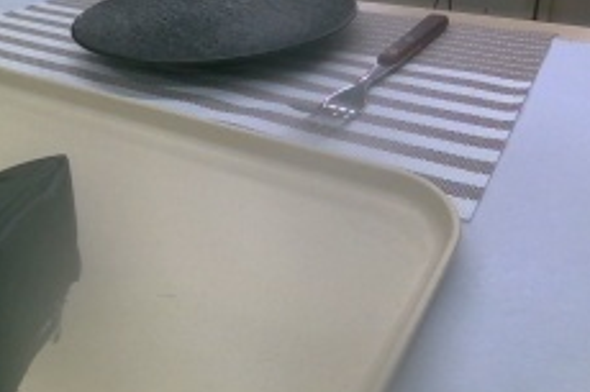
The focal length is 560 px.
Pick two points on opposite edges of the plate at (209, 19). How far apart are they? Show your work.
Real span ≈ 20.1 cm
Edge pixels: (72, 35), (355, 3)
Span in the image = √((355 − 72)² + (35 − 3)²) = 285 px
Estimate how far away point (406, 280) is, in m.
0.189
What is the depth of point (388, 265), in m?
0.196
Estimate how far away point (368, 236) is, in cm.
21.1
